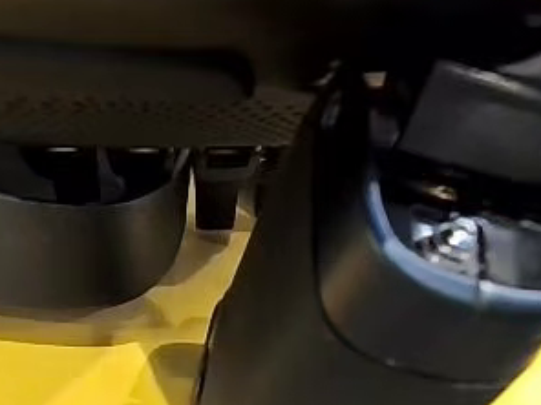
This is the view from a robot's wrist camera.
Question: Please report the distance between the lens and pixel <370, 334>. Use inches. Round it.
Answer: 2 in

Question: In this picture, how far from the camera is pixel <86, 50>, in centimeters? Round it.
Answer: 6 cm

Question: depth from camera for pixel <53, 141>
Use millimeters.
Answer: 84 mm

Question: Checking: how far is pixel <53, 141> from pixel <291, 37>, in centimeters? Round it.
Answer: 4 cm

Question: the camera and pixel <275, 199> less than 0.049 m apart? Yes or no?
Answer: no

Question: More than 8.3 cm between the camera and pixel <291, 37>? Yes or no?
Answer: no

